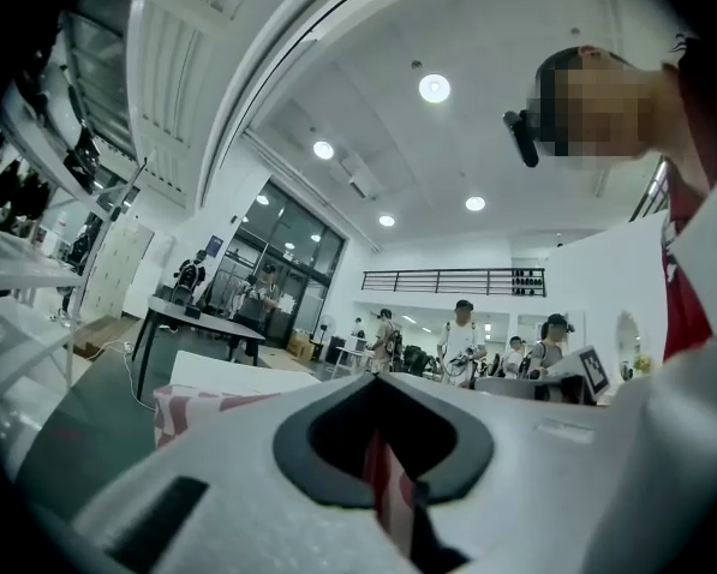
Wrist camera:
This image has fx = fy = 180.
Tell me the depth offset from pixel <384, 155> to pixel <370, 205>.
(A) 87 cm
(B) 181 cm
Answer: B
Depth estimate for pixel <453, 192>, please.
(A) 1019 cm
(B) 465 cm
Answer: B
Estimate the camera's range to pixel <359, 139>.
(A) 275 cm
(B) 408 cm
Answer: B
